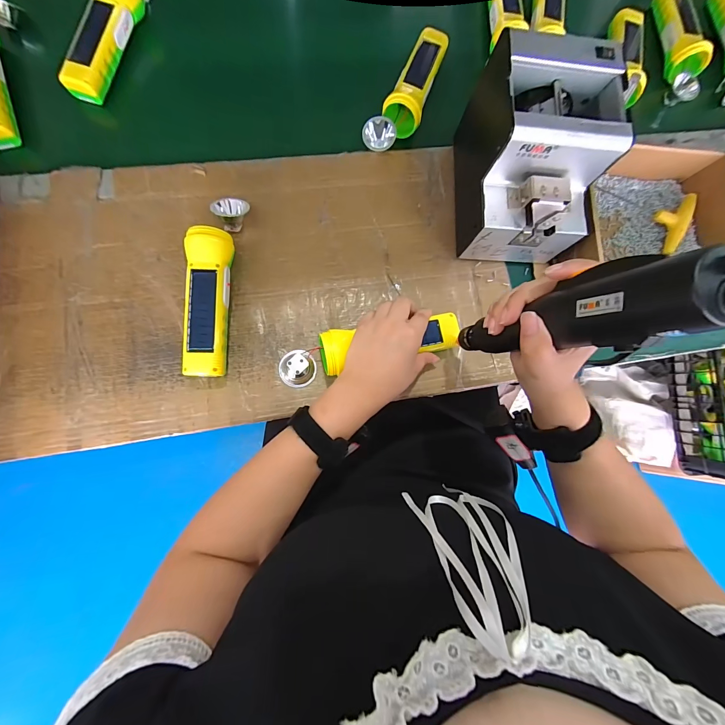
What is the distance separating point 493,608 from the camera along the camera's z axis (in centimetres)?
17.3

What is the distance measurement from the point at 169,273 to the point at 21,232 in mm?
178

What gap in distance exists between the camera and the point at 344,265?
0.426 metres

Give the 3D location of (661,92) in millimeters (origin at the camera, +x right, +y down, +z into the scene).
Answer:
(472, -427, 522)

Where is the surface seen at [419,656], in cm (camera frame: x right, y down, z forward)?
(2.7, 14.0, 15.9)

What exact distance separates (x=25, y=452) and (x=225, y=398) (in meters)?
0.214

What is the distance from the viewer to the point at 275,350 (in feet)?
1.311

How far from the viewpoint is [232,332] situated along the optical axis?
0.398 m

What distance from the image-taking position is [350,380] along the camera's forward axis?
33.5cm

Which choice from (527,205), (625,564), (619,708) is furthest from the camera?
(527,205)

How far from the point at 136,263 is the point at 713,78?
3.007 feet

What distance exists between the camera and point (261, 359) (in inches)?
15.60

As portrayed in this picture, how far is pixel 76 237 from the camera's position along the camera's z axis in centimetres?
39.4

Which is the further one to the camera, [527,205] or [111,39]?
[111,39]

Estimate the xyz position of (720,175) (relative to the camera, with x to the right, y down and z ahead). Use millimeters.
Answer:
(465, -245, 431)

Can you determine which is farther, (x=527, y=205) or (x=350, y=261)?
(x=350, y=261)

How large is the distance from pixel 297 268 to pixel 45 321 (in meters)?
0.289

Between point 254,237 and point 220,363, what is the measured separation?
17.0cm

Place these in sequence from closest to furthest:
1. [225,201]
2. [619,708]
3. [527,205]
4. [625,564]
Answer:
1. [619,708]
2. [625,564]
3. [527,205]
4. [225,201]

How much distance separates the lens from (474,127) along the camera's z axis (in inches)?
16.33

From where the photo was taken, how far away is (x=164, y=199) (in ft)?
1.359

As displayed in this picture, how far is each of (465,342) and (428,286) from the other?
0.114 meters

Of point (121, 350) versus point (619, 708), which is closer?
point (619, 708)
